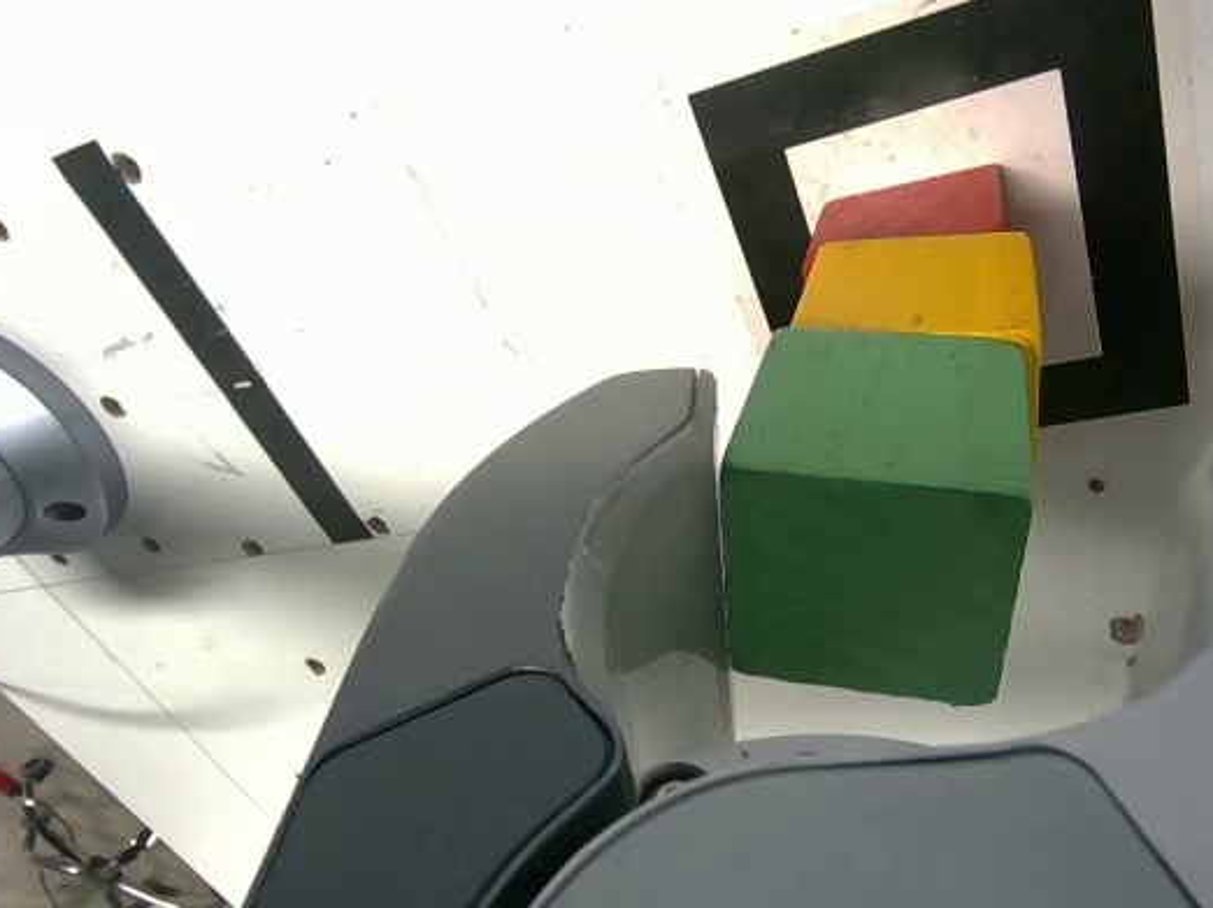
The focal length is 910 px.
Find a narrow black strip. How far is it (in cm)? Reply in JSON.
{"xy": [194, 321], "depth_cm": 28.8}
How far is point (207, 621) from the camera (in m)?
0.388
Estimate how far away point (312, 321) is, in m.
0.276
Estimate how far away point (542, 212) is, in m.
0.236
